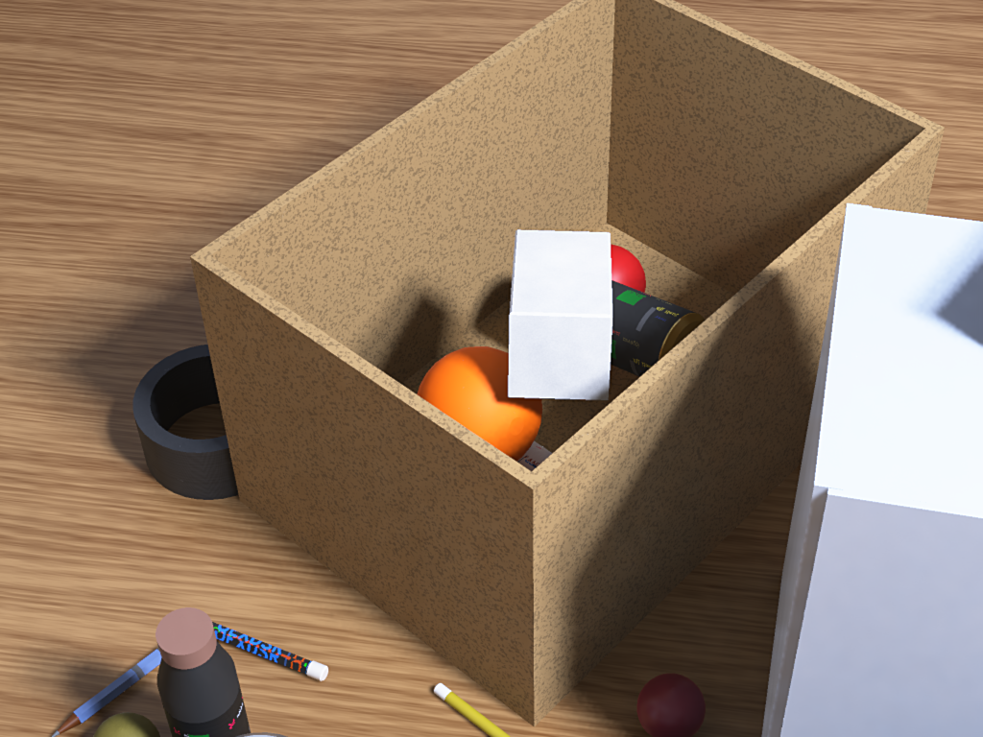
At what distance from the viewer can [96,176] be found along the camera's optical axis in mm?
1347

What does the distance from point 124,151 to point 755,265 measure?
1.736 ft

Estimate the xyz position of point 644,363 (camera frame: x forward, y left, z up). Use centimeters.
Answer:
(108.4, -9.9, 0.3)

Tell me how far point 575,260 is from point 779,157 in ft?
0.723

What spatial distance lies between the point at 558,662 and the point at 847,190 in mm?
369

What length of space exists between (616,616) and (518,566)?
13.8 cm

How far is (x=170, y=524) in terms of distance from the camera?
109.7 centimetres

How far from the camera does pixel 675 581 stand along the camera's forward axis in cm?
104.8

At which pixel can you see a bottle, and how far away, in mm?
(198, 678), 880 mm

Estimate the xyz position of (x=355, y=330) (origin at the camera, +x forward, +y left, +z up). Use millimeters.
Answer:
(1100, 90, 25)

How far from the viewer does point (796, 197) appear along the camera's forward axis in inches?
44.46

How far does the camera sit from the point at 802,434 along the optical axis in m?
1.095

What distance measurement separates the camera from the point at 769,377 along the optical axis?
99.9 cm

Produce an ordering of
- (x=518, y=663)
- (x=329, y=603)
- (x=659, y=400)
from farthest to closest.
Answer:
(x=329, y=603), (x=518, y=663), (x=659, y=400)

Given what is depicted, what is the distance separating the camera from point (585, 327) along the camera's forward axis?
36.37 inches

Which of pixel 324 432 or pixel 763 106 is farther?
pixel 763 106

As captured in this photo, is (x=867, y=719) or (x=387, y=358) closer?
(x=867, y=719)

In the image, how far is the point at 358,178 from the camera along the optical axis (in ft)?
3.353
